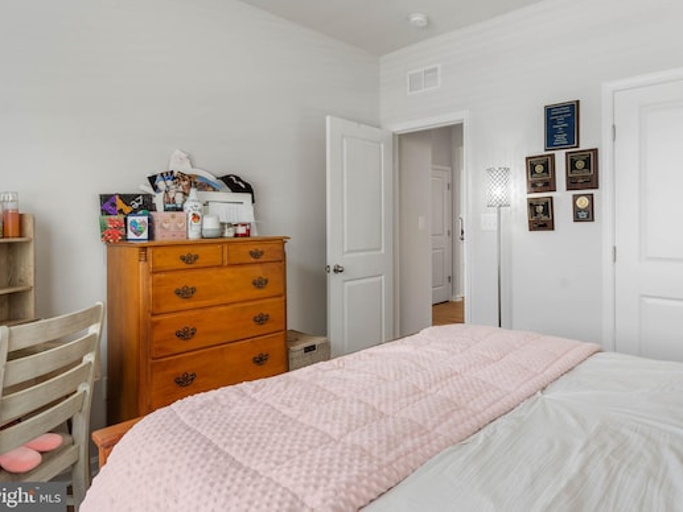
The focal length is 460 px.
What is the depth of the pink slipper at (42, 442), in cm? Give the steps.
Edge pixels: (27, 446), (62, 435)
Actual span parallel to the image plane ≈ 13.6 cm
Span in the image = √((62 - 27)² + (446 - 435)²) = 37 px
Depth = focal length · actual span / span in the image = 460 · 13.6 / 37 = 169.1 cm
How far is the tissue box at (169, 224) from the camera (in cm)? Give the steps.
Edge pixels: (152, 226), (187, 226)
Actual span parallel to the image plane ≈ 18.9 cm
Span in the image = 187 - 152 = 35 px
Depth = focal length · actual span / span in the image = 460 · 18.9 / 35 = 248.4 cm
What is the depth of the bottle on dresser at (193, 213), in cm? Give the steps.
Edge pixels: (193, 187), (193, 239)
Actual span parallel to the image plane ≈ 29.1 cm
Span in the image = 239 - 187 = 52 px
Depth = focal length · actual span / span in the image = 460 · 29.1 / 52 = 257.4 cm
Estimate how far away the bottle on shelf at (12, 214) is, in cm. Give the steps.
Edge pixels: (11, 191), (12, 238)
Actual span parallel to the image plane ≈ 21.0 cm
Span in the image = √((12 - 11)² + (238 - 191)²) = 47 px
Depth = focal length · actual span / span in the image = 460 · 21.0 / 47 = 205.5 cm
